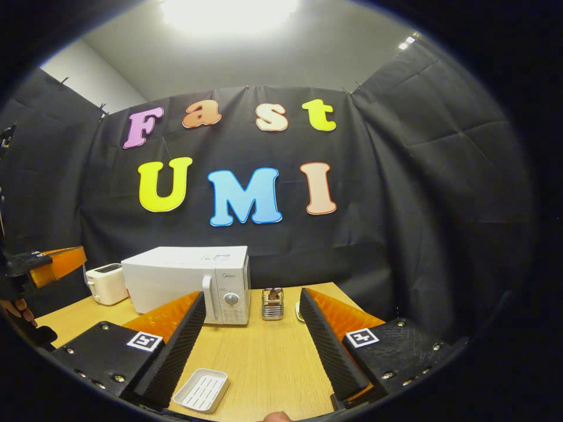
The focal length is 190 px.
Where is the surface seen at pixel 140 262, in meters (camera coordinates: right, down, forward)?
(-0.442, 0.188, 0.456)

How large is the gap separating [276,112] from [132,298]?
1.250m

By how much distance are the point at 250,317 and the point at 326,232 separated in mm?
595

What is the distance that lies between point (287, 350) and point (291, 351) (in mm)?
12

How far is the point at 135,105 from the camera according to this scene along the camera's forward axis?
0.838m

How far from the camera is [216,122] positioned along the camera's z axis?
36.28 inches

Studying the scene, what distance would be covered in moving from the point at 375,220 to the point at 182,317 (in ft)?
3.399

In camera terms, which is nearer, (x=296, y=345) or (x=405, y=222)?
(x=296, y=345)

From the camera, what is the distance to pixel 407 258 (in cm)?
75.3

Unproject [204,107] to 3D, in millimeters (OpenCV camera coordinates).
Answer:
(-433, -725, 919)

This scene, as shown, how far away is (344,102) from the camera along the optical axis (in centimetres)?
105.6

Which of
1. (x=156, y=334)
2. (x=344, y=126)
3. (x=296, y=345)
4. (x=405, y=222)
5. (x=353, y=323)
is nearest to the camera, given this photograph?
(x=156, y=334)

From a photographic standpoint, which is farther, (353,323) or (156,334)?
(353,323)

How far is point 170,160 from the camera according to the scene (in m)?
0.860

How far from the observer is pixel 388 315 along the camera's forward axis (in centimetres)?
81.4

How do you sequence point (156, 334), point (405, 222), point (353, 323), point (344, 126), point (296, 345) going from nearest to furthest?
point (156, 334)
point (353, 323)
point (296, 345)
point (405, 222)
point (344, 126)

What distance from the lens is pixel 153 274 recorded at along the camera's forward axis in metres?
0.439

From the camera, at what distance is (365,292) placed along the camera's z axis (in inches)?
34.00

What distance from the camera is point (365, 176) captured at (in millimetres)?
977

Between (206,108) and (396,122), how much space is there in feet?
3.584

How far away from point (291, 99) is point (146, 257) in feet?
4.059

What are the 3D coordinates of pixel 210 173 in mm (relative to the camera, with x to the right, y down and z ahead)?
(-357, -222, 892)

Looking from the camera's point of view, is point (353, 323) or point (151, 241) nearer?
point (353, 323)
